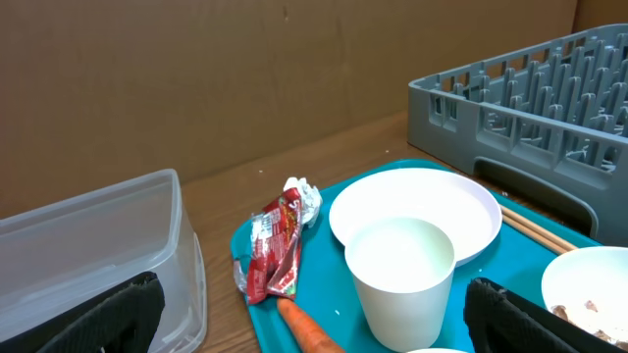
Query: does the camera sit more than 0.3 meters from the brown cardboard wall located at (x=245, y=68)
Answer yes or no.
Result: yes
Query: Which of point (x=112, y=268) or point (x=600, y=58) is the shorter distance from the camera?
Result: point (x=112, y=268)
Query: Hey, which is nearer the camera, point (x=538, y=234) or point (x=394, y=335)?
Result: point (x=394, y=335)
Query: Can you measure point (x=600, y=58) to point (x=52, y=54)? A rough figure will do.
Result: about 0.96 meters
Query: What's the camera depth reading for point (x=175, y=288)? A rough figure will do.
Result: about 0.26 meters
